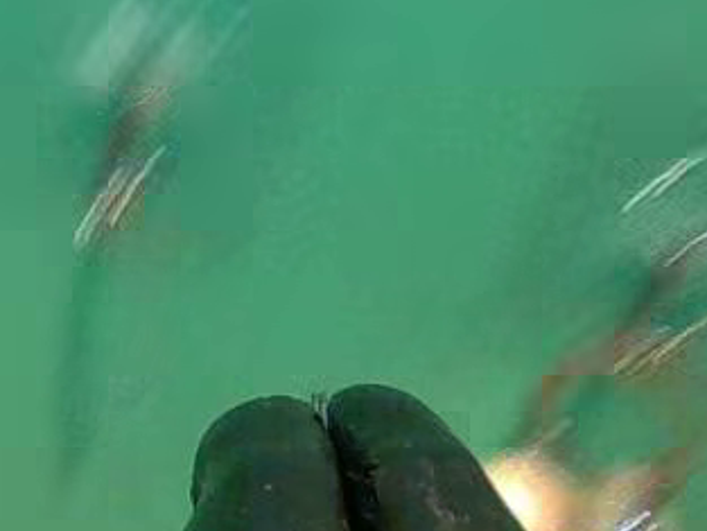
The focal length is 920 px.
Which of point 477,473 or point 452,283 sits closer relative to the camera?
point 477,473

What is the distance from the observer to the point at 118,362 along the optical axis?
0.508ft

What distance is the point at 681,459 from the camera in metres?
0.168

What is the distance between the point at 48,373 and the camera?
154 millimetres

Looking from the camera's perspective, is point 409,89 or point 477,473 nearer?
point 477,473

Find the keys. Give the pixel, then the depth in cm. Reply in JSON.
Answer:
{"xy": [611, 516], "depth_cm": 17.0}

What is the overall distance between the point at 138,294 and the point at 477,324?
58 mm

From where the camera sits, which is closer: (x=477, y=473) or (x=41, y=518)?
(x=477, y=473)

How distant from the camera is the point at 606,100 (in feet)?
0.494

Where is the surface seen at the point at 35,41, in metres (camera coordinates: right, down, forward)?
(-0.049, -0.034, 0.137)

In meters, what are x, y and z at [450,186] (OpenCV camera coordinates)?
(0.015, -0.013, 0.152)

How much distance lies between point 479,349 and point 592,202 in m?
0.030

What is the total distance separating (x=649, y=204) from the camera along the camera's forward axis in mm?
156

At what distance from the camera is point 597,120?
0.151 meters

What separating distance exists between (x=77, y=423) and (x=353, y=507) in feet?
0.321

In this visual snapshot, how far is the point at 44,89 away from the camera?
5.49 inches

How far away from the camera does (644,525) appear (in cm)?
17.0

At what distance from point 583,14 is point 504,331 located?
0.052m
